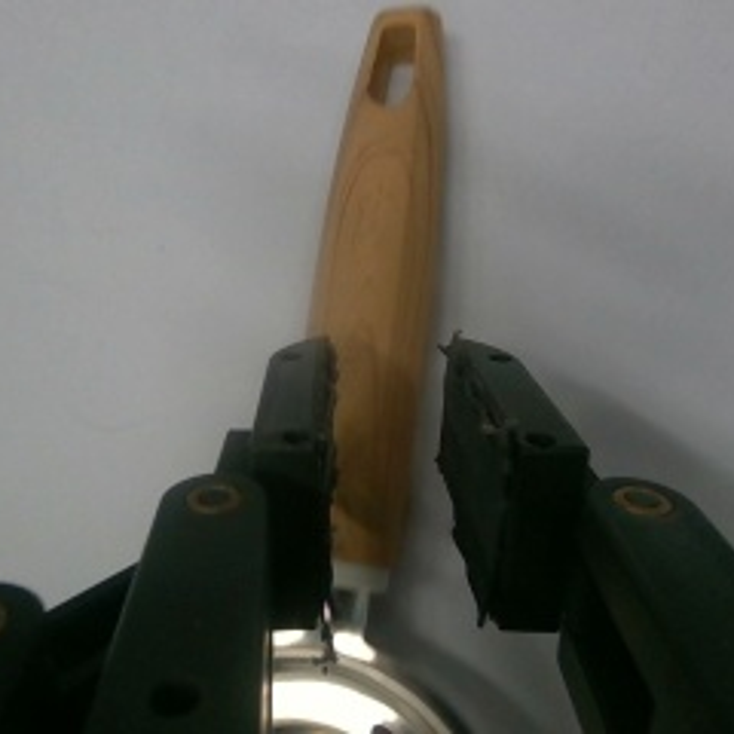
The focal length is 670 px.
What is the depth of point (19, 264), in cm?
16.5
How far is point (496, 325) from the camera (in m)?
0.136
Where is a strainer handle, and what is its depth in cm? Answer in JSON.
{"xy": [380, 230], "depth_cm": 13.8}
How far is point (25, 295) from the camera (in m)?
0.163
